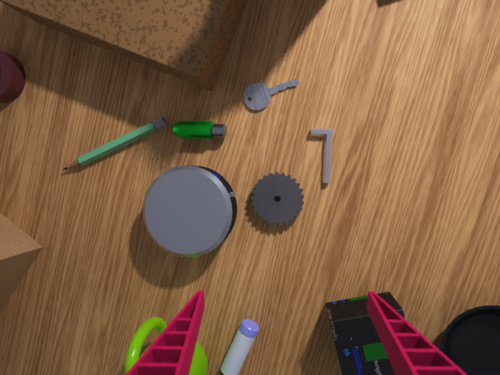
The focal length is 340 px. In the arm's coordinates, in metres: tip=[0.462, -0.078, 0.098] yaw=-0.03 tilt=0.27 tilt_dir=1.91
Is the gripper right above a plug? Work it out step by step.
Plug: pixel (199, 130)
Going straight down, the gripper lands at: (289, 240)
Offset right in the image ≈ -0.084 m
Offset up in the image ≈ 0.108 m
Image right, in the arm's axes = (cos(yaw), sin(yaw)) = (cos(-0.03), sin(-0.03)) = (1.000, -0.030)
Image up, in the arm's axes = (-sin(yaw), cos(yaw)) = (0.030, 1.000)
Move = offset right × image right + offset up × image up = -0.084 × (1.000, -0.030) + 0.108 × (0.030, 1.000) = (-0.081, 0.111) m
Target = tip + move = (0.462, -0.078) + (-0.081, 0.111) = (0.381, 0.033) m
Distance to move = √((-0.081)² + 0.111²) = 0.137 m
Lined up (within 0.02 m)? 0.137 ≥ 0.02, so no
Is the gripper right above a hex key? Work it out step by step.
Hex key: pixel (326, 151)
Going straight down, the gripper lands at: (289, 240)
Offset right in the image ≈ 0.034 m
Offset up in the image ≈ 0.087 m
Image right, in the arm's axes = (cos(yaw), sin(yaw)) = (cos(-0.03), sin(-0.03)) = (1.000, -0.030)
Image up, in the arm's axes = (-sin(yaw), cos(yaw)) = (0.030, 1.000)
Move = offset right × image right + offset up × image up = 0.034 × (1.000, -0.030) + 0.087 × (0.030, 1.000) = (0.037, 0.086) m
Target = tip + move = (0.462, -0.078) + (0.037, 0.086) = (0.499, 0.008) m
Distance to move = √(0.037² + 0.086²) = 0.094 m
Lined up (within 0.02 m)? 0.094 ≥ 0.02, so no
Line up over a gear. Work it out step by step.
Gear: pixel (273, 206)
Going straight down, the gripper lands at: (289, 240)
Offset right in the image ≈ -0.015 m
Offset up in the image ≈ 0.035 m
Image right, in the arm's axes = (cos(yaw), sin(yaw)) = (cos(-0.03), sin(-0.03)) = (1.000, -0.030)
Image up, in the arm's axes = (-sin(yaw), cos(yaw)) = (0.030, 1.000)
Move = offset right × image right + offset up × image up = -0.015 × (1.000, -0.030) + 0.035 × (0.030, 1.000) = (-0.014, 0.035) m
Target = tip + move = (0.462, -0.078) + (-0.014, 0.035) = (0.448, -0.043) m
Distance to move = √((-0.014)² + 0.035²) = 0.038 m
Lined up before the move (within 0.02 m)? 0.038 ≥ 0.02, so no
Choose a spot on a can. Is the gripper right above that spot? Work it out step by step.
Can: pixel (189, 210)
Going straight down, the gripper lands at: (289, 240)
Offset right in the image ≈ -0.090 m
Offset up in the image ≈ 0.033 m
Image right, in the arm's axes = (cos(yaw), sin(yaw)) = (cos(-0.03), sin(-0.03)) = (1.000, -0.030)
Image up, in the arm's axes = (-sin(yaw), cos(yaw)) = (0.030, 1.000)
Move = offset right × image right + offset up × image up = -0.090 × (1.000, -0.030) + 0.033 × (0.030, 1.000) = (-0.089, 0.036) m
Target = tip + move = (0.462, -0.078) + (-0.089, 0.036) = (0.373, -0.042) m
Distance to move = √((-0.089)² + 0.036²) = 0.096 m
Lined up (within 0.02 m)? 0.096 ≥ 0.02, so no
